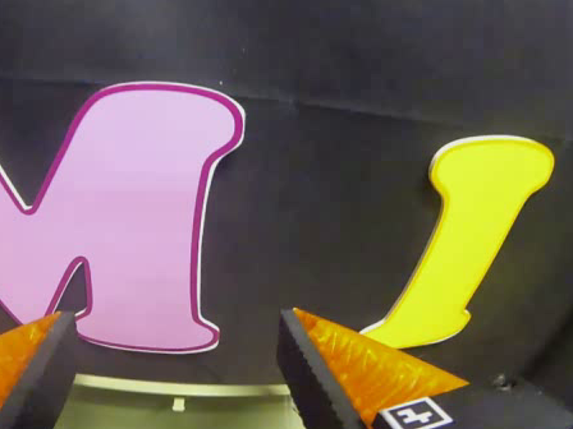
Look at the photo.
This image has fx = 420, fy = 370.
**Question:** quick check: pixel (x=193, y=370) or pixel (x=276, y=210) closer to cam? Reply in plain English.
**Answer:** Pixel (x=276, y=210), by the look of it.

**Question:** What's the camera depth reading for pixel (x=523, y=187)? Round it. Reply in plain English.
**Answer:** Looks like 0.37 metres.

**Question:** Any idea how far pixel (x=193, y=370) is from pixel (x=276, y=210)? Round it. Reply in plain English.
**Answer:** It comes to 0.23 metres.

